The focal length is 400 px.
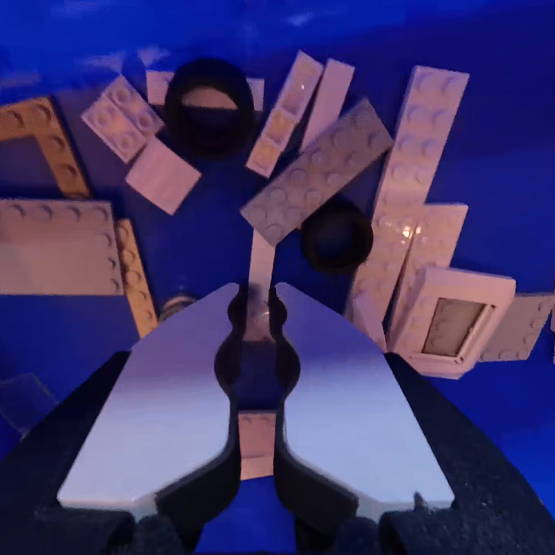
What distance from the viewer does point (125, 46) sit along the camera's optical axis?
81mm

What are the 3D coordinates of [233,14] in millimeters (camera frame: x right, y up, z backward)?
(-8, 48, -78)

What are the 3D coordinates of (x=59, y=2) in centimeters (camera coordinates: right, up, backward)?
(-2.8, 3.5, -5.4)

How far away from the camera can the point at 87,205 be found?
0.394 ft

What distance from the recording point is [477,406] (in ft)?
0.620

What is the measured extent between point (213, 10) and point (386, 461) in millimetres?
84

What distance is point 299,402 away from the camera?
8.0 centimetres

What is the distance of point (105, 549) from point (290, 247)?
0.106 m

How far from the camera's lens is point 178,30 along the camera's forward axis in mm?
79

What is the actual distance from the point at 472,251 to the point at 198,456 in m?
0.127

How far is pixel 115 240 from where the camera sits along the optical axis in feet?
0.414

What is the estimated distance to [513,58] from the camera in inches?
4.89

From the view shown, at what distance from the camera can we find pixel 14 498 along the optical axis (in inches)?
2.28

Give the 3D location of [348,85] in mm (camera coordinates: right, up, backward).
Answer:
(19, 52, -118)

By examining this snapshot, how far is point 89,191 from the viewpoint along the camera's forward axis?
12.5 centimetres
